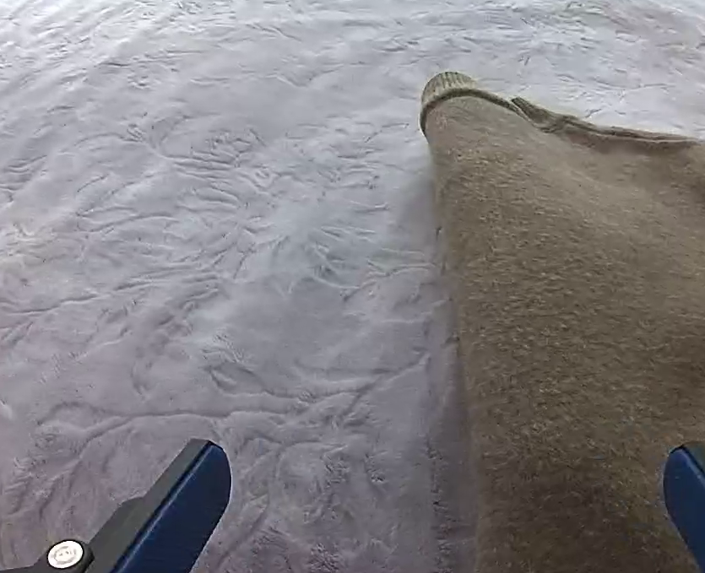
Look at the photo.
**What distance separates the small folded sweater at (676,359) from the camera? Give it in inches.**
Maybe 5.3 inches.

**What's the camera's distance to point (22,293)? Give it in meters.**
Somewhere near 0.210 meters.

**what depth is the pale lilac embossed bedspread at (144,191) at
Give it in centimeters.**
The pale lilac embossed bedspread at (144,191) sits about 25.9 centimeters away.

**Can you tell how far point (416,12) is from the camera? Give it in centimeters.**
43.5 centimeters from the camera.

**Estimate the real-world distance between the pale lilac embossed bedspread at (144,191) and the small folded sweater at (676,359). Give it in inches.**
Around 10.0 inches, point to point.

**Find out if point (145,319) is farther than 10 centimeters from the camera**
yep

